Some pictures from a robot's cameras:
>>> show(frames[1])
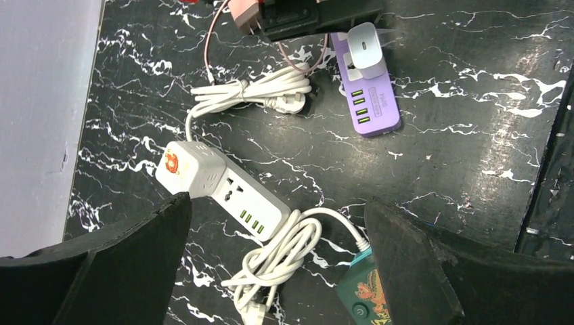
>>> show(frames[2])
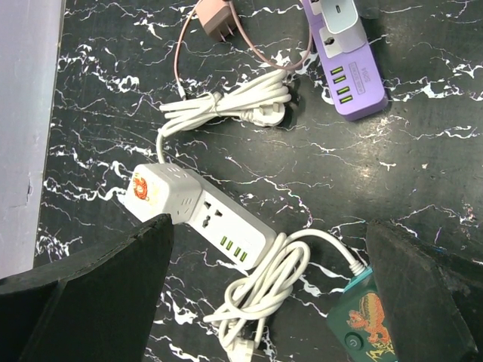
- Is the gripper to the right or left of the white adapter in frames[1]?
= right
